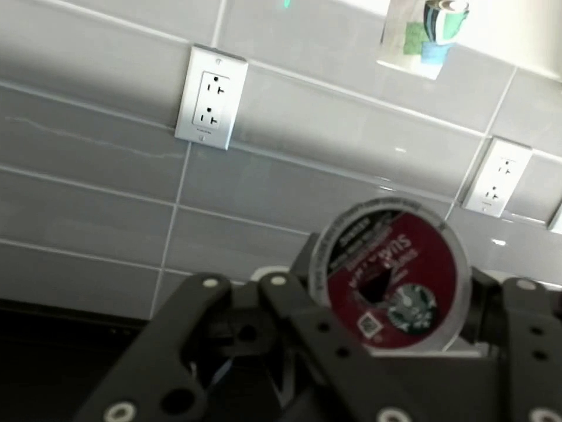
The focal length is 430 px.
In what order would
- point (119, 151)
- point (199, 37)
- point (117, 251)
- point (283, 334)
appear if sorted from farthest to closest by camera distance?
point (117, 251), point (119, 151), point (199, 37), point (283, 334)

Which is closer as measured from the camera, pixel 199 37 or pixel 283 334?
pixel 283 334

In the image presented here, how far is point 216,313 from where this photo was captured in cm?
10.8

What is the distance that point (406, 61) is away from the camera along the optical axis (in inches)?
15.44

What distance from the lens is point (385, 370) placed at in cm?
7.8

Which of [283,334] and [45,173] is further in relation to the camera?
[45,173]

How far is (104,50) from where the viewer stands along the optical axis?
50.7 cm

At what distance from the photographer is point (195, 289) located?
11.5cm

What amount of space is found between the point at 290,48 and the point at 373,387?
517 millimetres

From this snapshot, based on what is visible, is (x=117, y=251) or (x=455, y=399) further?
(x=117, y=251)

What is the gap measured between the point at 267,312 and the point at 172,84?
0.47m

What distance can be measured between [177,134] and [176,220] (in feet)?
0.40

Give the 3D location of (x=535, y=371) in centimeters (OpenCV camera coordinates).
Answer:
(4.7, 3.0, 7.9)

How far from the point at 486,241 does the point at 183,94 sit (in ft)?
1.70

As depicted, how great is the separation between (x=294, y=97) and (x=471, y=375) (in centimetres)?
50.6

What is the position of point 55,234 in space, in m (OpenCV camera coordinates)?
(-0.303, 0.031, 0.581)

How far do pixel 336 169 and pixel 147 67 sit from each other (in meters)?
0.28

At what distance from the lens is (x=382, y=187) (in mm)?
626

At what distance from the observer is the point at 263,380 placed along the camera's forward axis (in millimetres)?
639

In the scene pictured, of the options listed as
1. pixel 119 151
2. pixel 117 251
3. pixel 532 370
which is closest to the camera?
pixel 532 370

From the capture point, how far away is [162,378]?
85mm

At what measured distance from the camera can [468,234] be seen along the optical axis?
2.235 ft

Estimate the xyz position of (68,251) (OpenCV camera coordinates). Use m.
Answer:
(-0.291, 0.055, 0.593)
